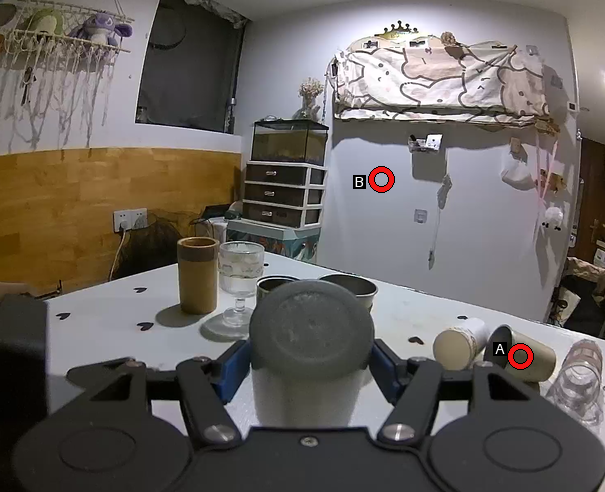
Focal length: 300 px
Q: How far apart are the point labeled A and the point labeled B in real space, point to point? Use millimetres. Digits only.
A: 1071
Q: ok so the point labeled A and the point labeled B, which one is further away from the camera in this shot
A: point labeled B
